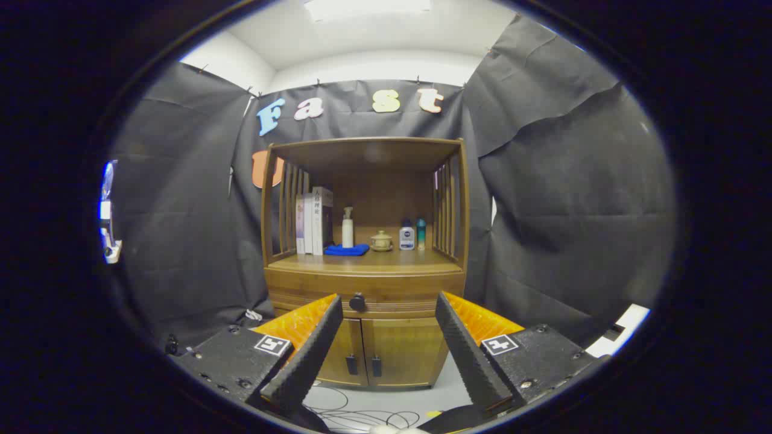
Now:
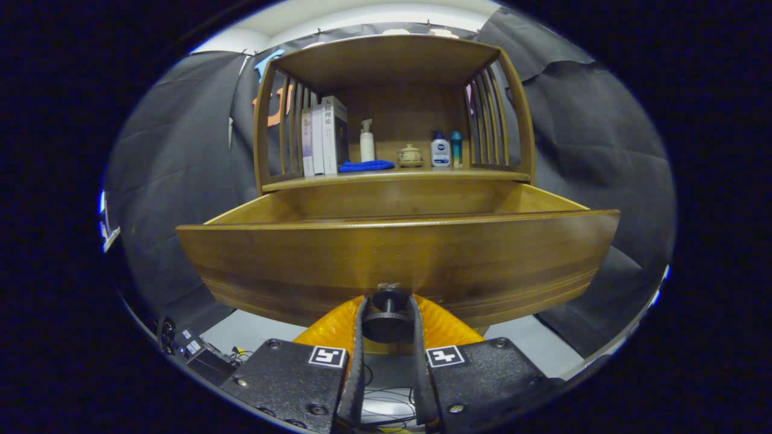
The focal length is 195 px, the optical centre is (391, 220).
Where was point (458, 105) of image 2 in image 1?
[427, 190]
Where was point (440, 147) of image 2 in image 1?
[406, 234]
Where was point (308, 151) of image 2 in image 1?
[300, 233]
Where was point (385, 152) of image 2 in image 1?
[362, 235]
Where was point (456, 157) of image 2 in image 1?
[421, 241]
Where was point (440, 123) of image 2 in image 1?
[410, 207]
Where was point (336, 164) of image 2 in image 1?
[322, 247]
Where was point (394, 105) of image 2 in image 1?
[372, 192]
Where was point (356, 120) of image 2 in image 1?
[340, 204]
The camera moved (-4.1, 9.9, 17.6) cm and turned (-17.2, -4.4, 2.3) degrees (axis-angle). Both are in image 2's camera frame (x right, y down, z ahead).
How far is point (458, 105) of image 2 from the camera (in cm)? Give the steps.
Same point in image 1: (427, 190)
Lens distortion: too large to triangulate
Depth by eye ≈ 55.8 cm
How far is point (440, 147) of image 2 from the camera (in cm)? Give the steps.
Same point in image 1: (406, 234)
Lens distortion: too large to triangulate
Depth by eye ≈ 57.9 cm
